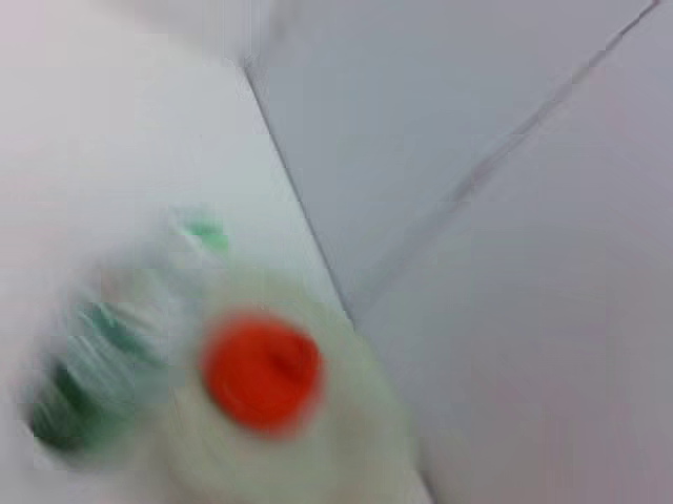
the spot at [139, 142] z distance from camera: 0.623 m
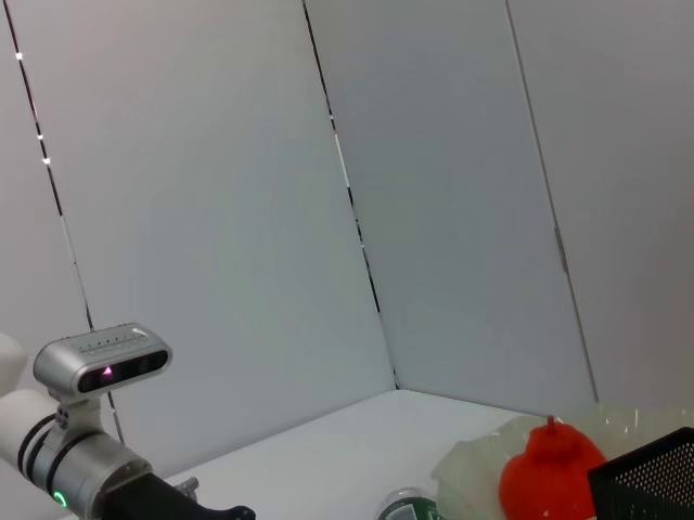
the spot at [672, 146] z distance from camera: 0.538 m
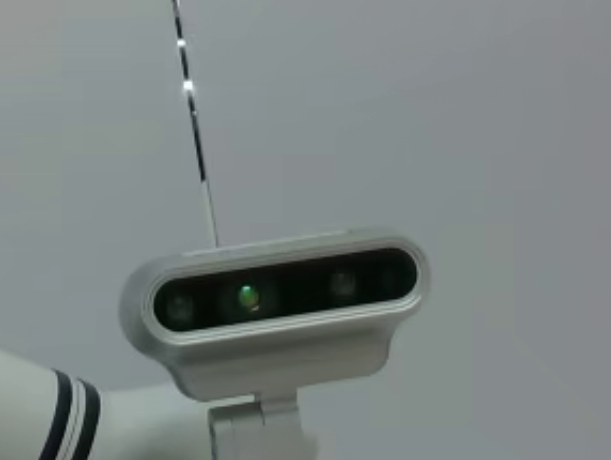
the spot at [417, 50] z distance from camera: 0.909 m
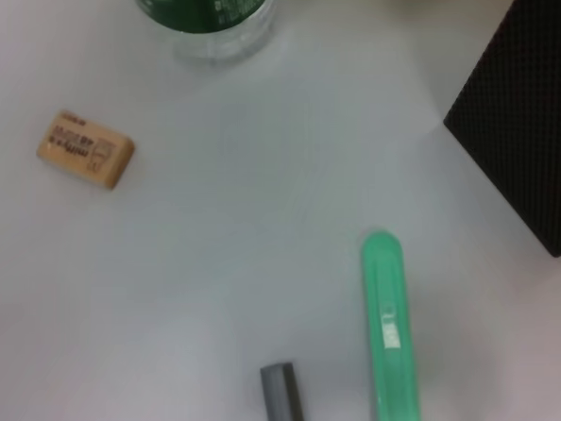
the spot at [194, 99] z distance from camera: 0.253 m
